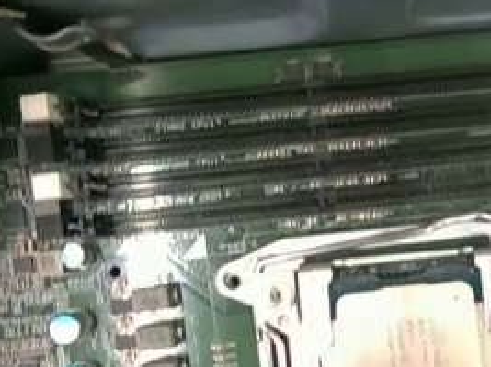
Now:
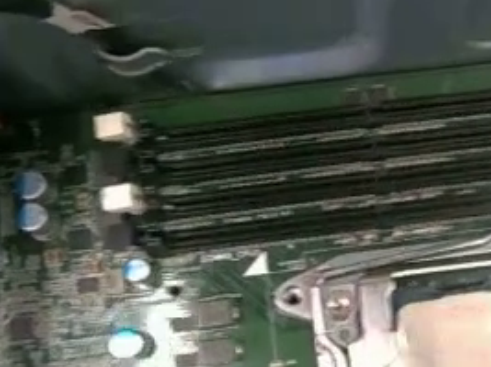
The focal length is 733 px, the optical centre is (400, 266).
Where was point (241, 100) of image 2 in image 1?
[178, 71]
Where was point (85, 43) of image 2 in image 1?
[2, 25]
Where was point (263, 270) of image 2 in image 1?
[203, 253]
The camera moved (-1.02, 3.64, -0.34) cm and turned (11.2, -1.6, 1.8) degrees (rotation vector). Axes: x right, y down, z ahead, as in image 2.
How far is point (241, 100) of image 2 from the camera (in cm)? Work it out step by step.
Same point in image 1: (178, 71)
Lens distortion: small
Corrected for the turn = (178, 71) rotated by (-11.2, 1.6, -1.8) degrees = (203, 226)
Parallax in y = 226 − 100 = 126 px
Pixels from centre = 226 − 266 = -40 px
Depth = (focal length × move down − pixels from centre × move ahead) / parallax = (733 × 3.64 − (-40) × (-0.34)) / 126 = (2668.12 − 13.6) / 126 = 2654.52 / 126 = 21.1 cm
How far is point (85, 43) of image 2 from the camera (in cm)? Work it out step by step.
Same point in image 1: (2, 25)
Lens distortion: too large to triangulate
Depth ≈ 18.1 cm
